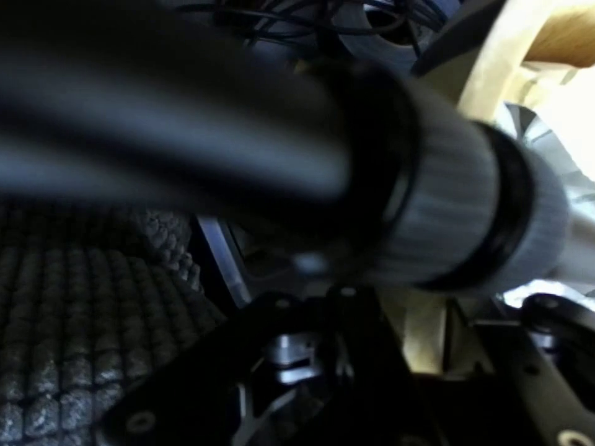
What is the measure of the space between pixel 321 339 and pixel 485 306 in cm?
4.3

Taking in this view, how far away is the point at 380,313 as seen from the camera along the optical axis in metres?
0.109

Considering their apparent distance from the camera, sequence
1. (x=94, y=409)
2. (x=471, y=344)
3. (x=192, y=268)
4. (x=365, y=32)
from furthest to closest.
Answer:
(x=365, y=32) > (x=192, y=268) > (x=94, y=409) > (x=471, y=344)

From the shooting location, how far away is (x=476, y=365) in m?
0.099

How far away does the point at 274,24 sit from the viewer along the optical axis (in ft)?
1.467

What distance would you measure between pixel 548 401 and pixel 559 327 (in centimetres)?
4.0

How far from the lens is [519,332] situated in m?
0.100

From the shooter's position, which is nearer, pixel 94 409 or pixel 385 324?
pixel 385 324

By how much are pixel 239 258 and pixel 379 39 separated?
260 mm

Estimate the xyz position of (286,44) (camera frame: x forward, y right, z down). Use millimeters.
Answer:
(451, -11, -177)

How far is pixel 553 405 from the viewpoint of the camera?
0.077 meters

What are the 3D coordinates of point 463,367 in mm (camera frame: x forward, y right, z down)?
(107, 39, 34)

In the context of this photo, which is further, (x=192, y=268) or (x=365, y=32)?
(x=365, y=32)

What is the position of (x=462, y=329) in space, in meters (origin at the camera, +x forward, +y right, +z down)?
(0.109, 0.039, 0.026)

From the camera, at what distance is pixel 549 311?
0.377ft

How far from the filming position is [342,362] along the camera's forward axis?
0.096 m

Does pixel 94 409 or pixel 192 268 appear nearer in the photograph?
pixel 94 409

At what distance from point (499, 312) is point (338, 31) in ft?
1.289

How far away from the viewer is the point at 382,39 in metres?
0.455

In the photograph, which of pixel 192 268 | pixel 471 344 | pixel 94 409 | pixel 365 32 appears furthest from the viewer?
pixel 365 32

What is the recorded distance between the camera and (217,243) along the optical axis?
37.3 cm

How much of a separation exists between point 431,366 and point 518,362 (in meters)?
0.034

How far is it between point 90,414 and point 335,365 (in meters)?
0.099
